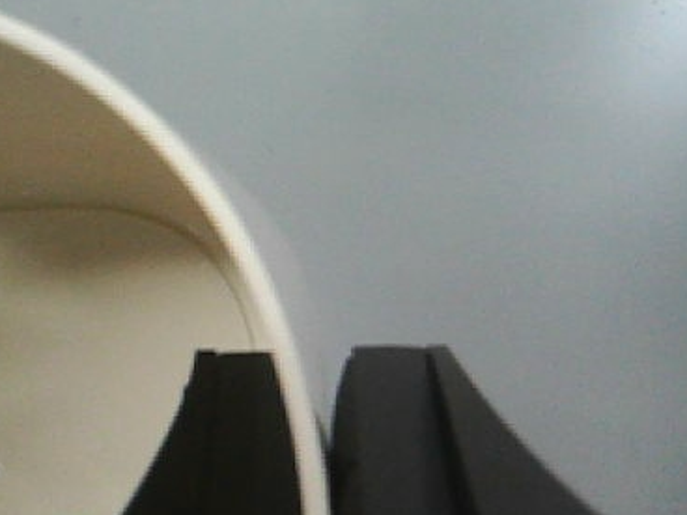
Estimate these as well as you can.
Find the depth of the grey floor at column 562, row 25. (in meters) About 1.69 m.
How far is point column 25, row 362 located from point column 387, row 314, in meters? I'd say 1.12 m.
What's the range from the camera to point column 415, row 107, in meters? Roughly 1.56 m.
